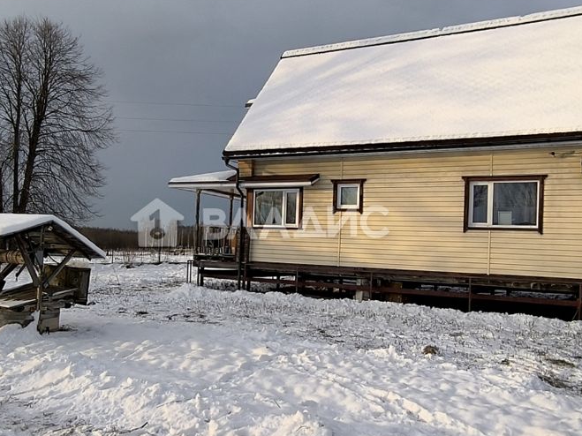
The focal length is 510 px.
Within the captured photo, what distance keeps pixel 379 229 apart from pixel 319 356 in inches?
263

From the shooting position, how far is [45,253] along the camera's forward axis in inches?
354

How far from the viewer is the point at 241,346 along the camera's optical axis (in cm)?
744

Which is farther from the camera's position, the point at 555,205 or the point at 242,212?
the point at 242,212

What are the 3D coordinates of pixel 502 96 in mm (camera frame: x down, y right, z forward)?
(-2972, 5155, 12932)

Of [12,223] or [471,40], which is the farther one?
[471,40]

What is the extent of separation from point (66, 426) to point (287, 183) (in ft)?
32.7

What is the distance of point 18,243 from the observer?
7812 millimetres

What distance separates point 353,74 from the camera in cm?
1668

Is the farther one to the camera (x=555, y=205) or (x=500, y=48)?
(x=500, y=48)

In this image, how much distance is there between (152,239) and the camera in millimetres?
42058

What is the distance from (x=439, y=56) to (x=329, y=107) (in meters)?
3.87

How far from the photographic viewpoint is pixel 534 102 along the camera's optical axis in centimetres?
1225

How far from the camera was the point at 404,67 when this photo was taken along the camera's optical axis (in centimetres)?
1601

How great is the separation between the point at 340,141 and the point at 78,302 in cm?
763

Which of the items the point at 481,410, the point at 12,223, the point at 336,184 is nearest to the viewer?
the point at 481,410

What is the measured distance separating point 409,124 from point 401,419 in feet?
31.2

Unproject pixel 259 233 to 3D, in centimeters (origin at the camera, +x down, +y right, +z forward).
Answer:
(44, -91, 1447)

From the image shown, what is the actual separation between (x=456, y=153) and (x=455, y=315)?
12.7 feet

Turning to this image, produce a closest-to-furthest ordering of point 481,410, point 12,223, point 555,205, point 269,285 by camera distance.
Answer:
point 481,410, point 12,223, point 555,205, point 269,285

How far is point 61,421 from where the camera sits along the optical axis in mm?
4647

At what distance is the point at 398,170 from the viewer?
1301cm

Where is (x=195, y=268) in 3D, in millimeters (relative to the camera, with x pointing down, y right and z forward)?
(2228, -4191, 22211)
